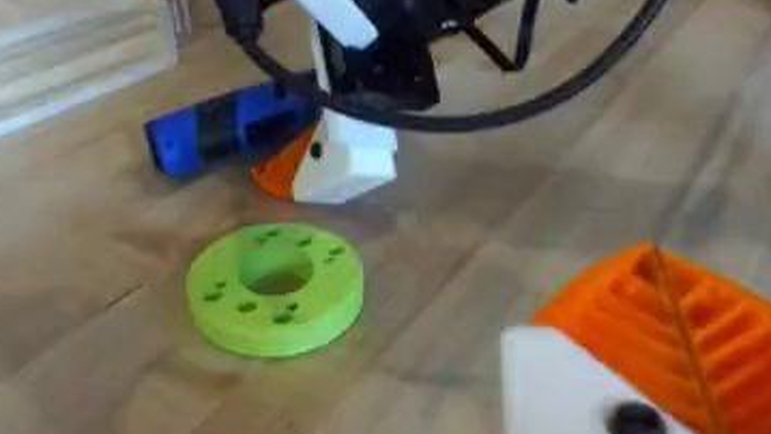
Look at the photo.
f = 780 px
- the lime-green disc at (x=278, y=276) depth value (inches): 17
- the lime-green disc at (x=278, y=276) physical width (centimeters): 9
